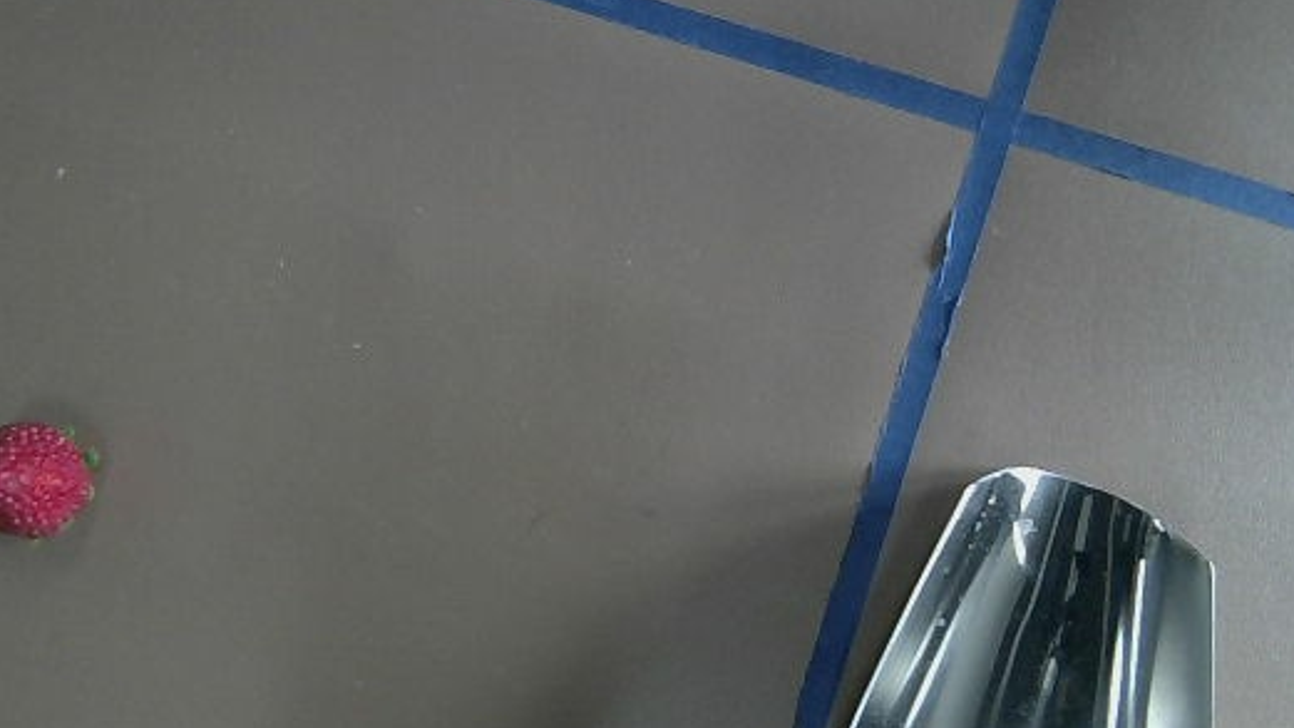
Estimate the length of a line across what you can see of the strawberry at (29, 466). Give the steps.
Actual size ≈ 3.1 cm
Edges: (29, 423), (29, 537)
Apparent size = 537 − 423 = 114 px
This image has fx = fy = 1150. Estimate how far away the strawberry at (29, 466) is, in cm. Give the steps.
Depth = focal length × actual size / apparent size = 1150 × 3.1 / 114 = 31.3 cm
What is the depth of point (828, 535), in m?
0.33
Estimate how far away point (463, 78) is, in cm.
33.3
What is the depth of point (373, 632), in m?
0.33
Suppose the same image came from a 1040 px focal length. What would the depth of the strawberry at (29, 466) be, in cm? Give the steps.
Depth = focal length × actual size / apparent size = 1040 × 3.1 / 114 = 28.3 cm
